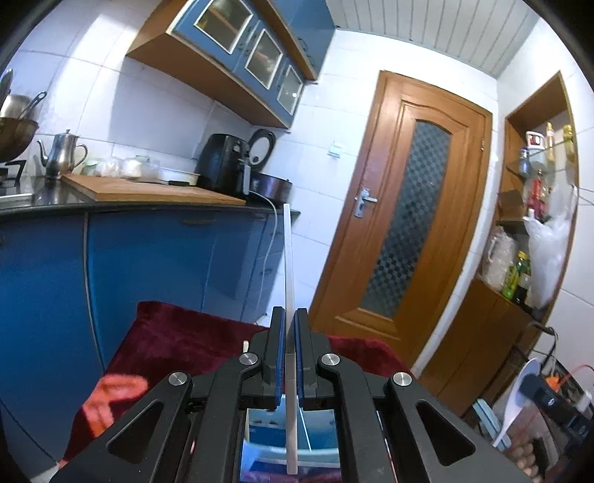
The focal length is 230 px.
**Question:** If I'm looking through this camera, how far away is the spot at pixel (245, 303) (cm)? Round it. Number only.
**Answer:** 123

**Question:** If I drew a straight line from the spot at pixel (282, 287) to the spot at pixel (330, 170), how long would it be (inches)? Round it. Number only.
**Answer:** 33

